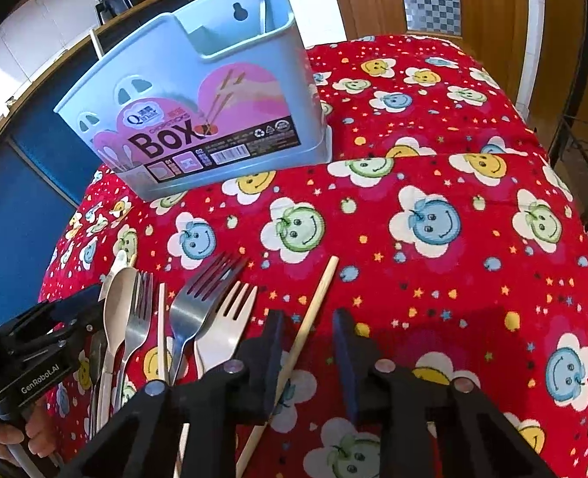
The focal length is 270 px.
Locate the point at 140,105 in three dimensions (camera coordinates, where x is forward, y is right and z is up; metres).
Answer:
(0.130, -0.096, 0.084)

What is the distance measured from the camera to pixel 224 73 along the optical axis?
0.118 metres

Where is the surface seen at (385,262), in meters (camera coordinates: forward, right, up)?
(0.125, 0.045, -0.011)

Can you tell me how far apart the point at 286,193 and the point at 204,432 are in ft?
0.438

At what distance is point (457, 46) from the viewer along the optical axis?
0.231 meters

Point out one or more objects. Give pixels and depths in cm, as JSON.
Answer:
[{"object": "blue utensil box", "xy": [199, 123], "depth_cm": 14.6}, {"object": "worktop", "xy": [455, 132], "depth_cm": 16.0}, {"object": "lone wooden chopstick", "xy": [312, 313], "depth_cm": 12.3}]

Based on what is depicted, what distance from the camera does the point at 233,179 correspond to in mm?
181

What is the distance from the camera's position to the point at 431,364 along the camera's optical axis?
9.3cm

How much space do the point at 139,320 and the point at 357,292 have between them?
14.7 cm

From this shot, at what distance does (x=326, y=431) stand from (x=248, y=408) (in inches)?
2.01

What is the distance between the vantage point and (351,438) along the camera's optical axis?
0.087 meters

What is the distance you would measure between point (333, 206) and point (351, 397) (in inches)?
3.96

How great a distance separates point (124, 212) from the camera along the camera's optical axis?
235 mm

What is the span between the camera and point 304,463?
0.086 m

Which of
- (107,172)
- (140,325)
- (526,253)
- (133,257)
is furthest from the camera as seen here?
(107,172)

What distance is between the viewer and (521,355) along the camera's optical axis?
76 mm

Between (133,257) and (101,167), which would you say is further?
(101,167)

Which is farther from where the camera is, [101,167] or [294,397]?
[101,167]
